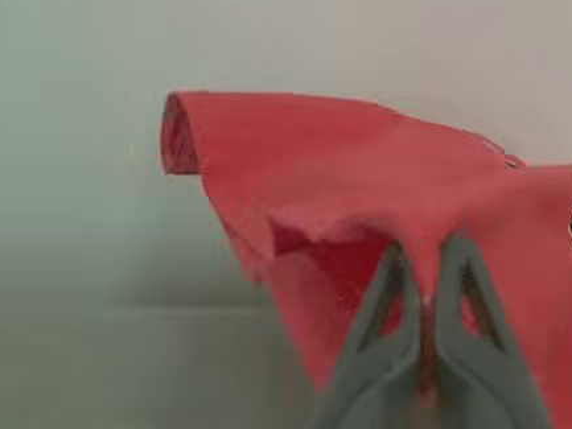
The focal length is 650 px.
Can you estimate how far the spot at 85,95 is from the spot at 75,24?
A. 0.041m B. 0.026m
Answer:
A. 0.041m
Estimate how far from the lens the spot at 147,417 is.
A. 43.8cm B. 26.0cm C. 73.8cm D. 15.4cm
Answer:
B. 26.0cm
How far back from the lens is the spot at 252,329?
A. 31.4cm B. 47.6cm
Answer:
A. 31.4cm
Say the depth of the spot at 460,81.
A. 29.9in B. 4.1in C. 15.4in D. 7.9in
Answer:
C. 15.4in
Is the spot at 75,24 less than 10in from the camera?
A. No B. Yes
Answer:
A. No
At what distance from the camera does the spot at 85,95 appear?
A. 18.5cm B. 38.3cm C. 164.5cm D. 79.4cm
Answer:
B. 38.3cm
